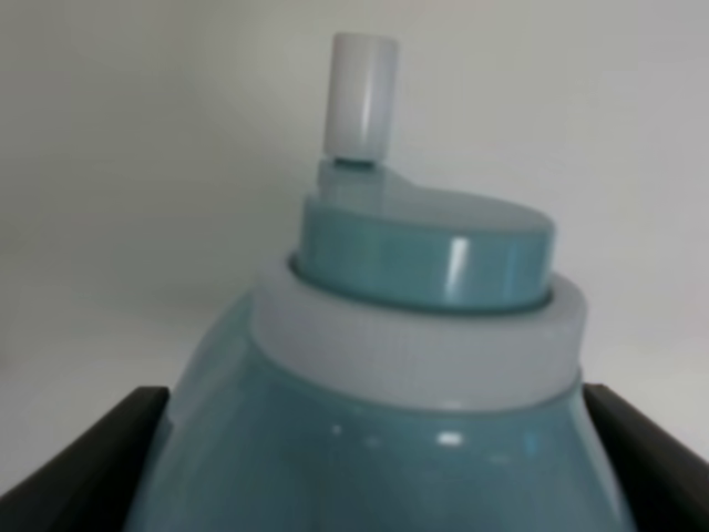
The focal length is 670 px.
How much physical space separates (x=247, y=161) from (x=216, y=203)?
0.02 m

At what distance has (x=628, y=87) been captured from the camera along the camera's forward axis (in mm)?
215

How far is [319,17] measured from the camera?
0.711ft

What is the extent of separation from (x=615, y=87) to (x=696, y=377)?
98 millimetres

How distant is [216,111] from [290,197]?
1.46 inches

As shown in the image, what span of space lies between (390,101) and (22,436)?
0.17m

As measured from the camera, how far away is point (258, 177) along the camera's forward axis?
22.2 centimetres

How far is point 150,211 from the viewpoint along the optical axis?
22.4cm

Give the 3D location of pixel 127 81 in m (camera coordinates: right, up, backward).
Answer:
(-0.073, 0.062, -0.220)

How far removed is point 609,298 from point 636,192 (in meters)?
0.04

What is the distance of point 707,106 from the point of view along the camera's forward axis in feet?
0.70

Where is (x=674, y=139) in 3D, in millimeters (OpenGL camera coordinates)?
(103, 42, -216)

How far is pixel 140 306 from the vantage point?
0.23 metres

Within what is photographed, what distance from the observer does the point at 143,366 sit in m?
0.23

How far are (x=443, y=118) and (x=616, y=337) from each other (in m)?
0.09

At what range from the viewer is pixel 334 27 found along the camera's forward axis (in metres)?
0.22

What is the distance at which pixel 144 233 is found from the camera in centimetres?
22.4

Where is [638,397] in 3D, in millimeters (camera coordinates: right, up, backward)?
(95, -42, -223)
